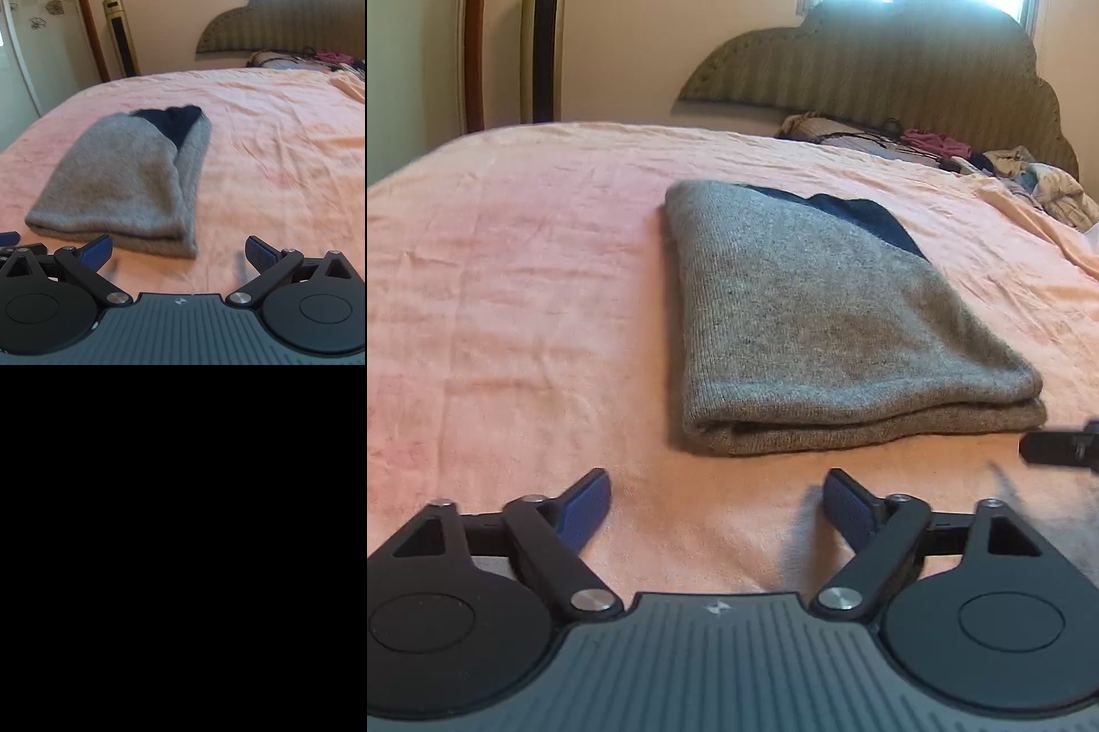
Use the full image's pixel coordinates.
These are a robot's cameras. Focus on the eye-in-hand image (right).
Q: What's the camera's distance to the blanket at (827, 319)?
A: 210 mm
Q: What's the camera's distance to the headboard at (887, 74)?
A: 1217 mm
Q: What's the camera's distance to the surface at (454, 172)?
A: 402 mm
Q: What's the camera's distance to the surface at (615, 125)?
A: 645 mm
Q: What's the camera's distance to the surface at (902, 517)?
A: 89 mm
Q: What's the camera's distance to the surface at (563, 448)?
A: 157 mm
